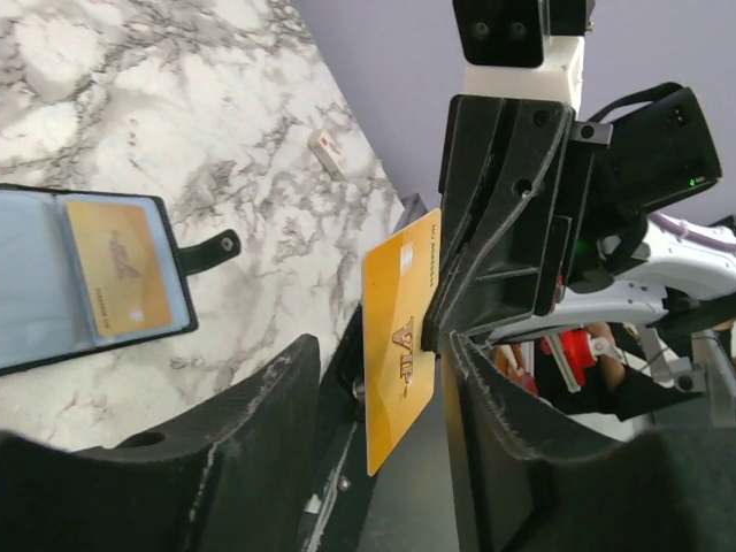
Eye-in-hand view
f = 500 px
[request] Compute the depth difference, point <715, 81> minus point <666, 101>. Report lengths in cm.
[reply] 32.9
[request] please estimate depth for point <695, 360>
Report lengths in cm.
[reply] 75.2
[request] Is point <1, 250> farther from the camera than point <427, 315>? True or false?
[reply] true
[request] How much is the distance from point <427, 315> to point <474, 174>, in cm?
[reply] 7.4
